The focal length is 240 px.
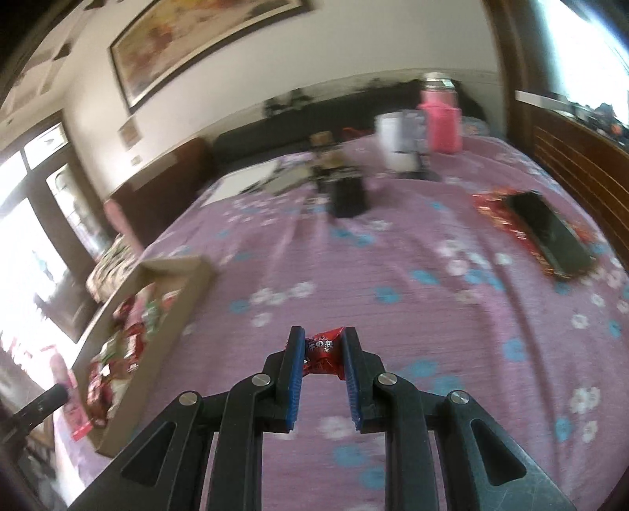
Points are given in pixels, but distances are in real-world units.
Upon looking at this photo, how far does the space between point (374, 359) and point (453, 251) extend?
0.19 m

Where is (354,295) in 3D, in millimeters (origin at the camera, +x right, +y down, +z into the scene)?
(33, 24, 231)

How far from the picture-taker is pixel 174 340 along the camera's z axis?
24.5cm

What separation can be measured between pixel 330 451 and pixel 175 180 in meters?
1.68

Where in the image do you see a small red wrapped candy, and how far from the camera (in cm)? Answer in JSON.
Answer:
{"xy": [323, 354], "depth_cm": 11.0}

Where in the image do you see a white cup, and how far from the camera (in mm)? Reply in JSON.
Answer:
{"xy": [397, 142], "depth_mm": 347}

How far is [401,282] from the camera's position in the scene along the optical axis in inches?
8.85

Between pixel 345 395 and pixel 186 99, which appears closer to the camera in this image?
pixel 345 395

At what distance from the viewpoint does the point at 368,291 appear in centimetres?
22.9

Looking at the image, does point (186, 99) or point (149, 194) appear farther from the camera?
point (186, 99)

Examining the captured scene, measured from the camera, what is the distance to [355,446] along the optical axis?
0.13 metres

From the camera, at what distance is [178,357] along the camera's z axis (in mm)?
227

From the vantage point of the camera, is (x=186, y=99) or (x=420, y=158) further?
(x=186, y=99)

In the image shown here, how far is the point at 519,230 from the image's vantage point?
8.50 inches

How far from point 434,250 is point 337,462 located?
0.715 feet

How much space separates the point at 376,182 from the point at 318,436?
348 mm

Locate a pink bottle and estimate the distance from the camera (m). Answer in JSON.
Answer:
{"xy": [440, 118], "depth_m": 0.368}

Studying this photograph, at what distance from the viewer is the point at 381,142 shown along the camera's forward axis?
38.1 centimetres

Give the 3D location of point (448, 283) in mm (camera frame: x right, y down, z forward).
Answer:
(121, 13, 205)

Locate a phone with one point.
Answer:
(550, 232)

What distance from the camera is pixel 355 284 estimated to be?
0.788 ft
